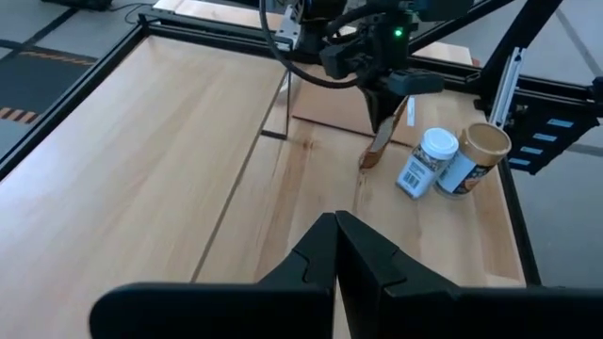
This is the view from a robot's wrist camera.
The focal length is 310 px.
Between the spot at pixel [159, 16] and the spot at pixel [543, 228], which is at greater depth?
the spot at pixel [543, 228]
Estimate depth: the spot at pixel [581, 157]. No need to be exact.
158 cm
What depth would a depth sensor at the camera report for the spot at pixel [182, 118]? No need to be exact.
52 cm
